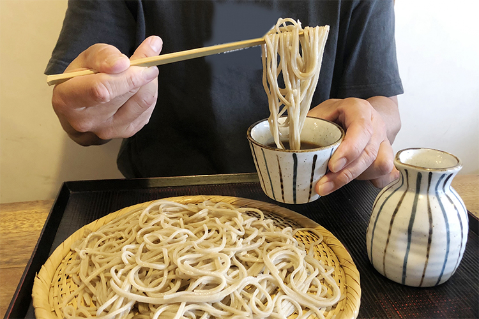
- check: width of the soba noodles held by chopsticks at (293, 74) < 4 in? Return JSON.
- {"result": true}
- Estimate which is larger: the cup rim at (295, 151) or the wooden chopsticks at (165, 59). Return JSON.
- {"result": "wooden chopsticks"}
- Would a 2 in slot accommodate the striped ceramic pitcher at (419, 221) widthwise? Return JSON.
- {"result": false}
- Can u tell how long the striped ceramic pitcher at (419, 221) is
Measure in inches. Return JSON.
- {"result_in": 4.4}
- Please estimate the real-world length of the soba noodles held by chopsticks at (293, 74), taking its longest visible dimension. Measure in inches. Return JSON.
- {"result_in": 4.6}
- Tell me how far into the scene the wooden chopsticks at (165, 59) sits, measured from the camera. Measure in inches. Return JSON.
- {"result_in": 14.1}
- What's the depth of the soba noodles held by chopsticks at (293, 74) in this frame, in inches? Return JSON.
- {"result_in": 15.8}
